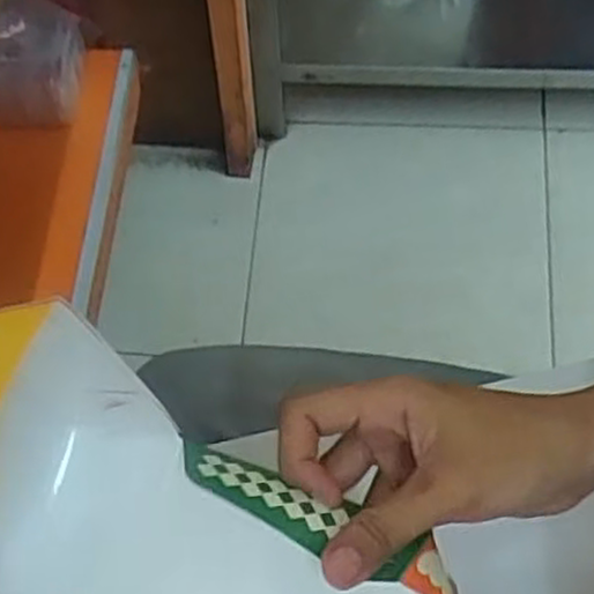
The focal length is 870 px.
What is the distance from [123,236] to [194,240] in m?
0.097

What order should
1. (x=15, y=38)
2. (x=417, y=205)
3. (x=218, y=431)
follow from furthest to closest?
(x=417, y=205)
(x=15, y=38)
(x=218, y=431)

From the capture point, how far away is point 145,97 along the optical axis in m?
1.160

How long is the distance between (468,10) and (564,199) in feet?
0.943

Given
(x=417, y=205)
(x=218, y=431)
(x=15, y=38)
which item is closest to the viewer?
(x=218, y=431)

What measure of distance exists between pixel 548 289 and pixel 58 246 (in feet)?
2.072

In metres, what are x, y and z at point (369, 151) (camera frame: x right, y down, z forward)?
(0.099, -0.202, 1.262)

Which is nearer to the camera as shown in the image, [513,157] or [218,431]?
[218,431]

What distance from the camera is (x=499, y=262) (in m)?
1.177

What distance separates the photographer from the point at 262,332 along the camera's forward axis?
45.19 inches

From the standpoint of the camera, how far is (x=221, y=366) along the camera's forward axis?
1.787 feet

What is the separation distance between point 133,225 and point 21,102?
0.735 ft

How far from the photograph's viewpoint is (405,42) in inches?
49.42

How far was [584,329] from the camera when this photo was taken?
43.94 inches

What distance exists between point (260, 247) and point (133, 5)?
0.345m

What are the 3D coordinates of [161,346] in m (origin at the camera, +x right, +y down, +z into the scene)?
(-0.177, 0.064, 1.119)

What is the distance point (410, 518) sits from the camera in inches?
12.72

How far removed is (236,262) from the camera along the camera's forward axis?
3.877ft

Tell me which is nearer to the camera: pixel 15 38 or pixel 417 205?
pixel 15 38

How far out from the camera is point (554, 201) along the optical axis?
120.1 cm

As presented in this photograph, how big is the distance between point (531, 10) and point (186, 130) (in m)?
0.496

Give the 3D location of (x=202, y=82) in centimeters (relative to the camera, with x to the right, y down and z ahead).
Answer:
(-12.5, -28.1, 116.4)

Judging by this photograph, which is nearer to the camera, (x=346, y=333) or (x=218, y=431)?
(x=218, y=431)
